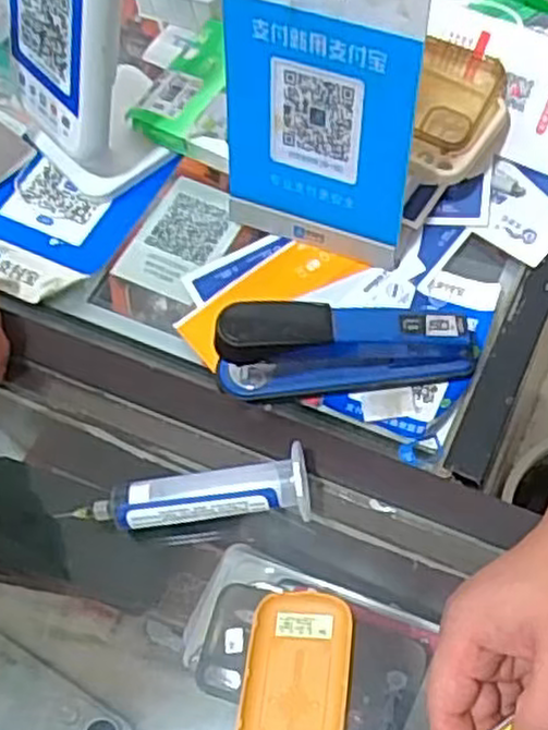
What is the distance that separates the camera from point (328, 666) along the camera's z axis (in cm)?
40.2

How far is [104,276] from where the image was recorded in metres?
0.550

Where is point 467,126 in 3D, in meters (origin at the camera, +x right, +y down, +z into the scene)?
(0.131, -0.156, 0.529)

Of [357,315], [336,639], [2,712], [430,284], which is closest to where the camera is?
[336,639]

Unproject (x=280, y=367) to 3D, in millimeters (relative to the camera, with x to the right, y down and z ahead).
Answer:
(6, 3, 473)

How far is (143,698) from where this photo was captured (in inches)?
25.58

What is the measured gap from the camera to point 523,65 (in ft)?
1.747

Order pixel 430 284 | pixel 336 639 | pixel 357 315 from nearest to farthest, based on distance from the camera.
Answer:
pixel 336 639
pixel 357 315
pixel 430 284

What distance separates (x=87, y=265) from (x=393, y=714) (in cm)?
35.9

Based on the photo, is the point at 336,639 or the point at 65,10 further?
the point at 65,10

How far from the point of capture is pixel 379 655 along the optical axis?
51.3 centimetres

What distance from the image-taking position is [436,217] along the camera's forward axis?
1.753 feet

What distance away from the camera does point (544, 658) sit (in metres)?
0.319

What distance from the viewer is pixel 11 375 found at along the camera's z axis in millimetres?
517

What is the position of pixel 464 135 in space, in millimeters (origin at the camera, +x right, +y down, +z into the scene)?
(128, -150, 528)

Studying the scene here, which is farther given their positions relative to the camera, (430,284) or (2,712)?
(2,712)

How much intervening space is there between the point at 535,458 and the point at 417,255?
25.30 inches

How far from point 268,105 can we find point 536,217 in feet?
0.612

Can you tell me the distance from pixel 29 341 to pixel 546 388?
3.316 ft

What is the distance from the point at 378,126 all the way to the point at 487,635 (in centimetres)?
29.1

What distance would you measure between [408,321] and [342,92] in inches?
5.33

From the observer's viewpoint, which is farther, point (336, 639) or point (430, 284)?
point (430, 284)

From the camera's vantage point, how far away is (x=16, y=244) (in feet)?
1.874
